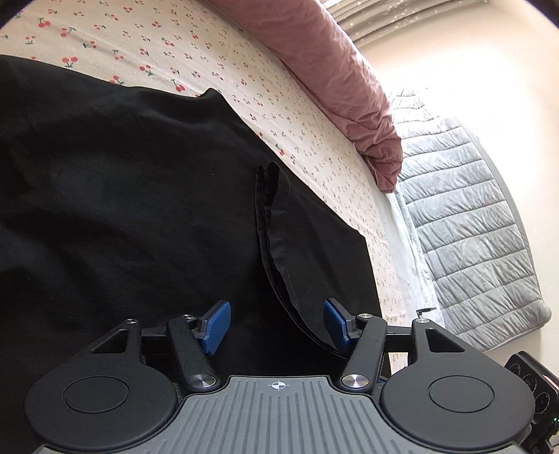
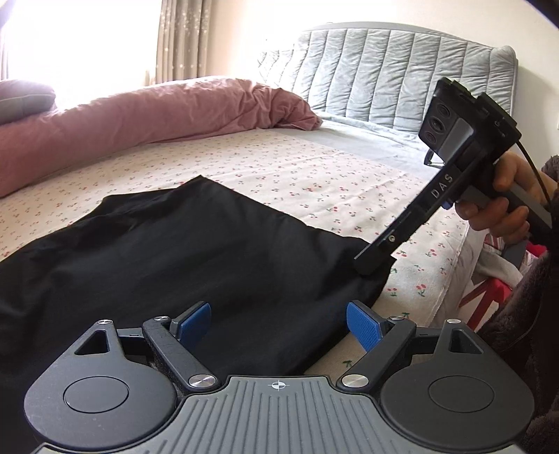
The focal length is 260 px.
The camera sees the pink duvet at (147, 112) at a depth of 60.7cm.
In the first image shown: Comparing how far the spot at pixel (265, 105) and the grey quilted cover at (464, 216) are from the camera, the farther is the grey quilted cover at (464, 216).
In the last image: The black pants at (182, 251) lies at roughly 24.2cm from the camera.
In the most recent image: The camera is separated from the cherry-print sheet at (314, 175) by 50.4cm.
